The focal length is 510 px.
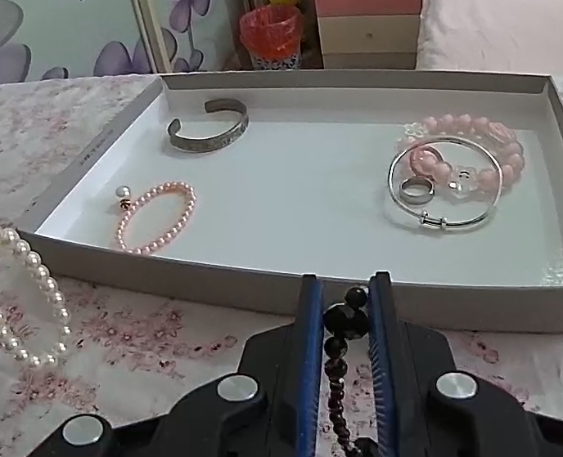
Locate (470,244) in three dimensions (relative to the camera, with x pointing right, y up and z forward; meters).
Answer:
(0.102, -0.010, 0.262)

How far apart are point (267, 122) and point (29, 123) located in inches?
11.18

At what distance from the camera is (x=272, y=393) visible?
0.082m

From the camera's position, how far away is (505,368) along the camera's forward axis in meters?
0.204

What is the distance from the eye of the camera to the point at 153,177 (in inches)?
14.39

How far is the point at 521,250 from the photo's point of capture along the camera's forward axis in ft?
0.820

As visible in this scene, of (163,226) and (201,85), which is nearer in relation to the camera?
(163,226)

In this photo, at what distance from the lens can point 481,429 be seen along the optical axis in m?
0.064

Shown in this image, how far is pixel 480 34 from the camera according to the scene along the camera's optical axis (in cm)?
116.0

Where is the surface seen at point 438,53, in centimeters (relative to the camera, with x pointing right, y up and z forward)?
(37.5, 42.0, 112.5)

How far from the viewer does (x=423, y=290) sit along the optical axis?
0.208 metres

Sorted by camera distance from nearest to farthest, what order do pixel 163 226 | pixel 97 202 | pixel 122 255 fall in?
1. pixel 122 255
2. pixel 163 226
3. pixel 97 202

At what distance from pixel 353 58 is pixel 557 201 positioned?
6.151 ft

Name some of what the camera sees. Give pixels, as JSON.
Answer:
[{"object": "thin silver bangle", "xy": [442, 189]}, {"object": "dark bead bracelet", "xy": [336, 349]}, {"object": "pink bead bracelet", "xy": [510, 155]}]

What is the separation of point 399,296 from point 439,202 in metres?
0.100

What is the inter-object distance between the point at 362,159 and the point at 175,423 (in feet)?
0.936

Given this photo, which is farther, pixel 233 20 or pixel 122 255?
pixel 233 20

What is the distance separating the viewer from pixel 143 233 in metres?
0.319
